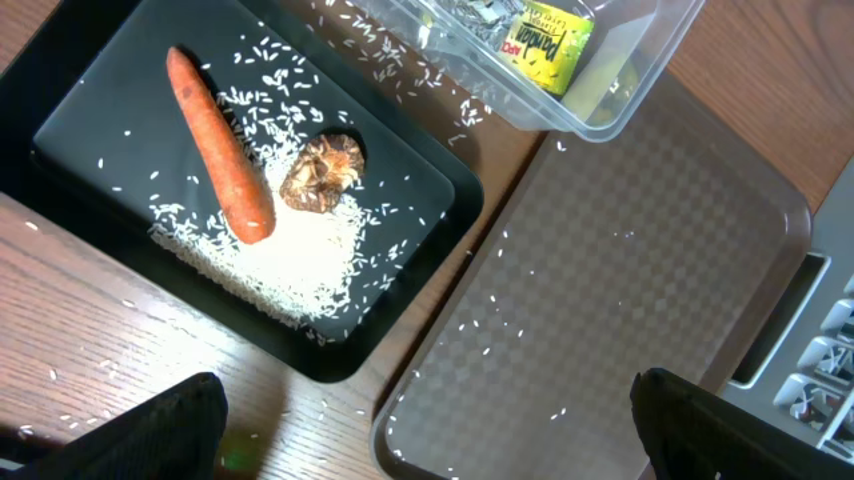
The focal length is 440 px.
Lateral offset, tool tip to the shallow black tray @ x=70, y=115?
0.235 meters to the left.
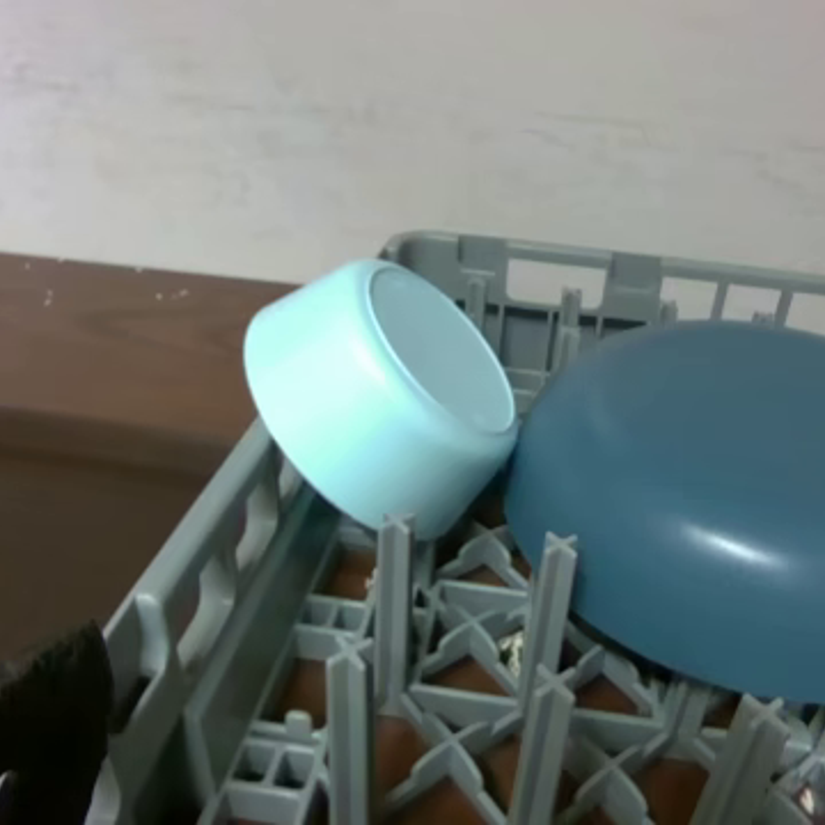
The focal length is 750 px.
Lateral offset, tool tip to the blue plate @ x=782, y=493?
0.095 meters to the right.
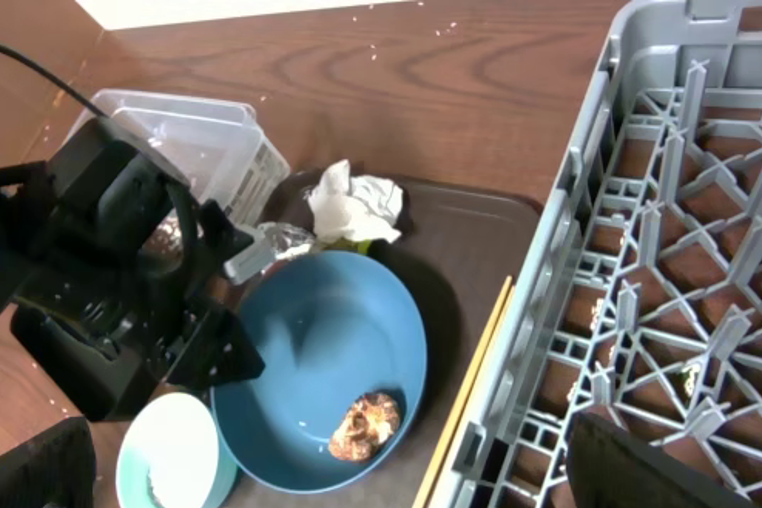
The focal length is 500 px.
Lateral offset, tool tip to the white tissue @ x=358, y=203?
0.020 meters to the right.
